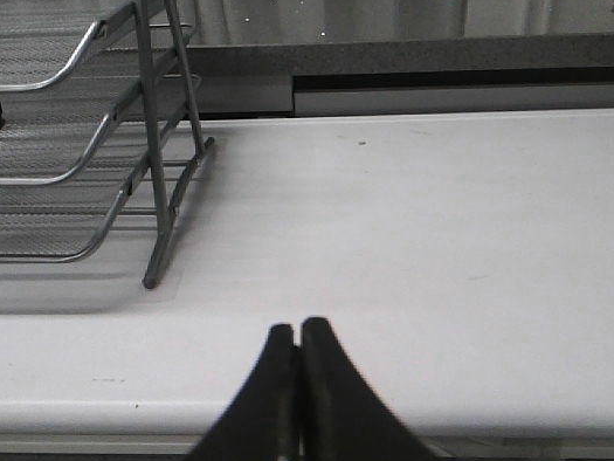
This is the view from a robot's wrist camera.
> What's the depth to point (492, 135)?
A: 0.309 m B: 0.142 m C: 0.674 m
C: 0.674 m
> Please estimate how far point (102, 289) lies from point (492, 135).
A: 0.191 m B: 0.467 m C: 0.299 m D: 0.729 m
B: 0.467 m
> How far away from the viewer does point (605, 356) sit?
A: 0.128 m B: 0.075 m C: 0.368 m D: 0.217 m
C: 0.368 m
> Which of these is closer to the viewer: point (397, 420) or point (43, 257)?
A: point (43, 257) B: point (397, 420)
B: point (397, 420)
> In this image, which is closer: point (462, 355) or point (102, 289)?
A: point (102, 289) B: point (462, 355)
B: point (462, 355)
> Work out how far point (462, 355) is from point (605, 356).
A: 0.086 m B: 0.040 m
A: 0.086 m
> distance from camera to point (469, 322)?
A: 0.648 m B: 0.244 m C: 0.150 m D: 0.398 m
D: 0.398 m
